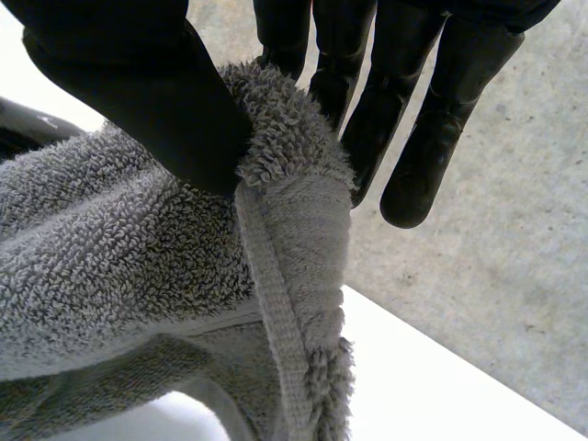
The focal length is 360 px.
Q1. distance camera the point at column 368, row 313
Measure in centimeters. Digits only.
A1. 63.8

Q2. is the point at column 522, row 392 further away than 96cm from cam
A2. Nope.

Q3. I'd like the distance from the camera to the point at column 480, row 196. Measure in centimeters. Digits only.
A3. 60.5

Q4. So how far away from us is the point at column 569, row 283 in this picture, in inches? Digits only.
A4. 22.0

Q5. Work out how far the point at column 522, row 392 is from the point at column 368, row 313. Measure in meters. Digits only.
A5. 0.276

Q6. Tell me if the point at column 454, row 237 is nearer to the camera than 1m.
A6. Yep.

